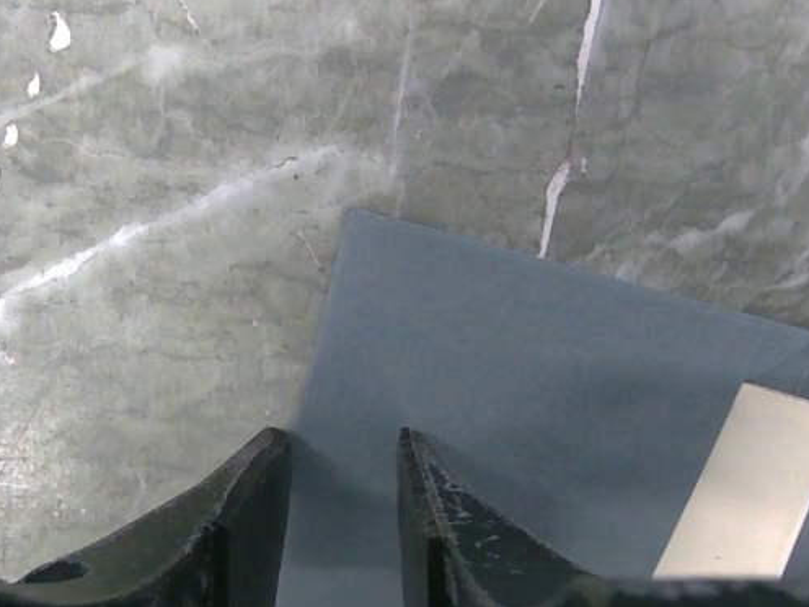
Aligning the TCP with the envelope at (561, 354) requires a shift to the right.
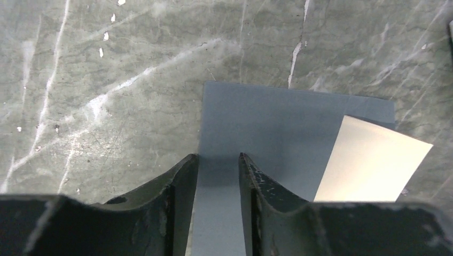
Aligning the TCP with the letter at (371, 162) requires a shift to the right.
